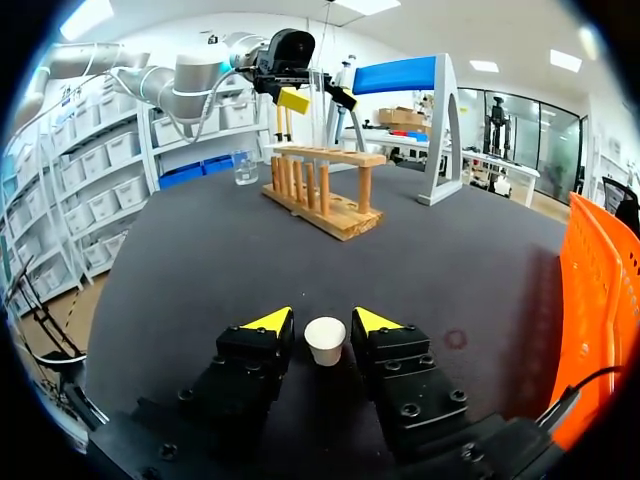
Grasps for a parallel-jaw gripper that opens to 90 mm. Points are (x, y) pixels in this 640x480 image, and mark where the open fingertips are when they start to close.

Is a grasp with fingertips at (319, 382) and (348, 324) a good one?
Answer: Yes

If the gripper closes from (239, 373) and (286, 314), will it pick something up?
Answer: No

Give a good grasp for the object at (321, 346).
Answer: [[288, 351], [363, 344]]

